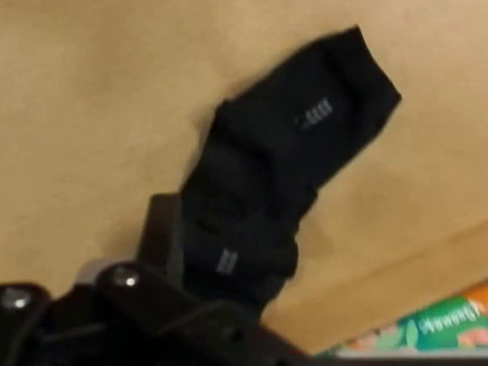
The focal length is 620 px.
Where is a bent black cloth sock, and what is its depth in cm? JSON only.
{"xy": [270, 164], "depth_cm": 35.4}
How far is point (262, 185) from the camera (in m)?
0.359
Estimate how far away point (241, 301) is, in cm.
34.8
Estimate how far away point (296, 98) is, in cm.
35.3
